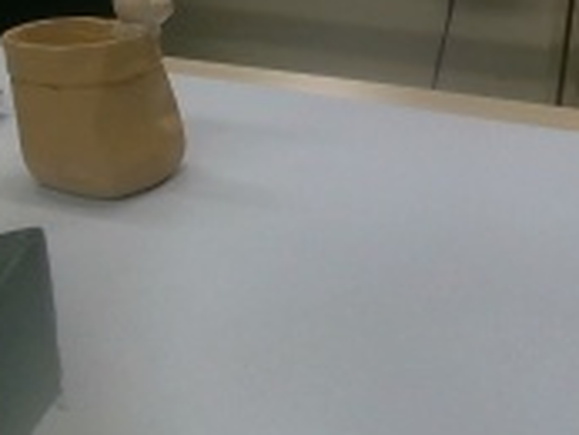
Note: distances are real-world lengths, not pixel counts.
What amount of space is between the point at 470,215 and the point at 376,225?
4.5cm

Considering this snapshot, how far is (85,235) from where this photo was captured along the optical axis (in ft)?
1.131

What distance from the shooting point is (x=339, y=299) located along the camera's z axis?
0.947ft

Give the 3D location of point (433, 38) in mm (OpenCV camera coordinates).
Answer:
(312, -386, 1544)

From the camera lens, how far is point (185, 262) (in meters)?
0.318

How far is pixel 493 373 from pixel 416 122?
0.770 feet

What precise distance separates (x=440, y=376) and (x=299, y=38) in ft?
4.955

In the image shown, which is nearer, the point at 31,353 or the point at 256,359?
the point at 31,353

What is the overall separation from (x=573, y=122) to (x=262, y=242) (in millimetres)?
292

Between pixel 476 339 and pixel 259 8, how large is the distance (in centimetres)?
152.8

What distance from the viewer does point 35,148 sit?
373 mm

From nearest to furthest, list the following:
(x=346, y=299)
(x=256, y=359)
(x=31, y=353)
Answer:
(x=31, y=353) → (x=256, y=359) → (x=346, y=299)

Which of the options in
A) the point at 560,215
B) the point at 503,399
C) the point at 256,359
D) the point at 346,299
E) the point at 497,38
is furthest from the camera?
the point at 497,38

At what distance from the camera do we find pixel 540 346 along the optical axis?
25.5 centimetres

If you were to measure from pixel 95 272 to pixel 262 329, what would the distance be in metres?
0.085

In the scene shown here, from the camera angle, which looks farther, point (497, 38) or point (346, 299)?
point (497, 38)

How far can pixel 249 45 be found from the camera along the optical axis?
5.733 feet

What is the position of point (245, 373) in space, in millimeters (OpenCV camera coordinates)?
(-14, 53, 253)

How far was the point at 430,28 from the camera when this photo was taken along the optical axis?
60.47 inches

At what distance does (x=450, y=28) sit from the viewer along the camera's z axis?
59.96 inches

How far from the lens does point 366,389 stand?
24.1 centimetres

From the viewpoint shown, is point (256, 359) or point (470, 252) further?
point (470, 252)

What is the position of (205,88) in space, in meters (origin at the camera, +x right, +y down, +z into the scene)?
(-0.059, -0.093, 0.525)
